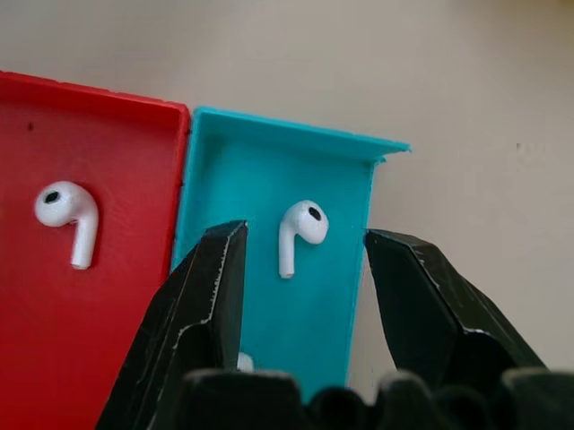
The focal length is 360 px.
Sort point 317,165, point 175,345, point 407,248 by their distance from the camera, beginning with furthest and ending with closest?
point 317,165, point 407,248, point 175,345

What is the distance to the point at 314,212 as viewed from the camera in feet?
0.465

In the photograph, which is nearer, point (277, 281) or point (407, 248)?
point (407, 248)

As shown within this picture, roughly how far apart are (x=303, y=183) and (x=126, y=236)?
0.242 ft

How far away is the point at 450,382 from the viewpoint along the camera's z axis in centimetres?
6.4

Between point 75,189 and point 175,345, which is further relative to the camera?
point 75,189

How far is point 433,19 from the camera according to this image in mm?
154

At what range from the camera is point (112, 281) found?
5.41 inches

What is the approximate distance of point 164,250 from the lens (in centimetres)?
14.1

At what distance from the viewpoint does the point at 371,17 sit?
0.149 m

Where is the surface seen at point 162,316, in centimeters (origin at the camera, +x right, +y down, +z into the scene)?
(-2.1, 1.9, 6.3)

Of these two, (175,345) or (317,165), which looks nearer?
(175,345)

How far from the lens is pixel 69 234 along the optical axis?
13.4 cm

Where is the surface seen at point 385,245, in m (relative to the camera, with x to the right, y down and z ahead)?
(0.026, 0.008, 0.089)

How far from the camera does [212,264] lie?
0.071 meters

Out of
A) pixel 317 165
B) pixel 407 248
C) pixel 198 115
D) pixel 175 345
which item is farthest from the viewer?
pixel 317 165

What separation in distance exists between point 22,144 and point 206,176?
0.223ft

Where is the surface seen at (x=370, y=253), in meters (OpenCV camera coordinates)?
(0.026, 0.012, 0.104)

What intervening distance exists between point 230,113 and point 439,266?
0.257ft

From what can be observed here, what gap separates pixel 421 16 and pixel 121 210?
0.151 metres

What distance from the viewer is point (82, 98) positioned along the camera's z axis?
0.120 m

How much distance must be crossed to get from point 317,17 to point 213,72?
50 mm

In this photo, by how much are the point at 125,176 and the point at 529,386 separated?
5.36 inches
